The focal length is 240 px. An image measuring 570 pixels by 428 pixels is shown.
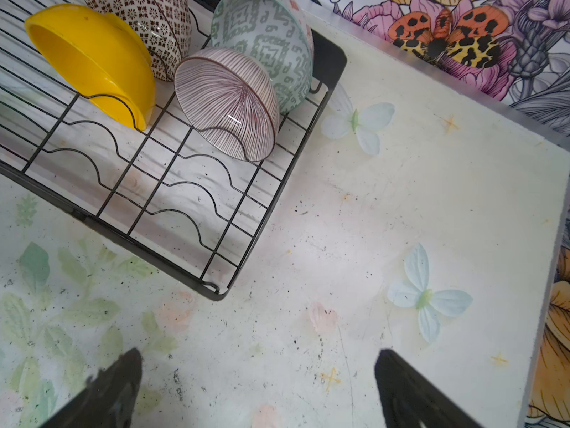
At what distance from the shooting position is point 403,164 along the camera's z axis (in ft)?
1.170

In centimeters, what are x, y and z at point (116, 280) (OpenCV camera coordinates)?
(-19.4, 7.2, 25.1)

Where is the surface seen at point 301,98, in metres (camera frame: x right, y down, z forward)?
(0.016, -0.119, 0.277)

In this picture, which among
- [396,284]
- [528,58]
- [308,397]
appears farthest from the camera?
[528,58]

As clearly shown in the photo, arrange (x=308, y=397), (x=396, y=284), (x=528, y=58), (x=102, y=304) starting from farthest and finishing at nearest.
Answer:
(x=528, y=58) → (x=396, y=284) → (x=308, y=397) → (x=102, y=304)

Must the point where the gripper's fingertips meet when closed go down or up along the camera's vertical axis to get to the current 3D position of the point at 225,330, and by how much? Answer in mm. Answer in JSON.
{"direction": "down", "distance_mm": 73}

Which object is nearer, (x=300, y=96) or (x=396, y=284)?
(x=300, y=96)

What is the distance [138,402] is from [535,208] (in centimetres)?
57.8

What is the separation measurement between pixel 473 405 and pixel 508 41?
44.4 cm

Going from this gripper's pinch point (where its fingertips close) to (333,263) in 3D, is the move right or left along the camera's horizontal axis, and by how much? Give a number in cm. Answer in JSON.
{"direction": "right", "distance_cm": 7.1}

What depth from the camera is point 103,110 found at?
267 millimetres

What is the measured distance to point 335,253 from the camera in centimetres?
31.3

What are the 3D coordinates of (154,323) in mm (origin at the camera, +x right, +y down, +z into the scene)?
(-150, 117, 252)

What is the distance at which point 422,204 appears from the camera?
353 mm

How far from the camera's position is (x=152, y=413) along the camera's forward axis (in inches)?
9.32

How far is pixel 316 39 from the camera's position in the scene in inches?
11.32

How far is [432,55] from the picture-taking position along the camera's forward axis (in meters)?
0.411

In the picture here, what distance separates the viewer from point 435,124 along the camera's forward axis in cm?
38.0

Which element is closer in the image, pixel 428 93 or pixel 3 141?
pixel 3 141

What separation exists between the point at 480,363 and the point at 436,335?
6.8cm

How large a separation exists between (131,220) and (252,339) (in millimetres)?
194

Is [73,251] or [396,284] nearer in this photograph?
[73,251]

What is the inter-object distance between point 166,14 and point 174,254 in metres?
0.220

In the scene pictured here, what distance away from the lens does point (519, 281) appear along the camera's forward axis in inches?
14.37

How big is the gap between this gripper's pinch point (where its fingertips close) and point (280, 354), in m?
0.212

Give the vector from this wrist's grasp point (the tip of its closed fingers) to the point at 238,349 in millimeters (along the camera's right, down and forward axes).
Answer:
(-44, 93, 177)

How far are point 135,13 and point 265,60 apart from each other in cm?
14.3
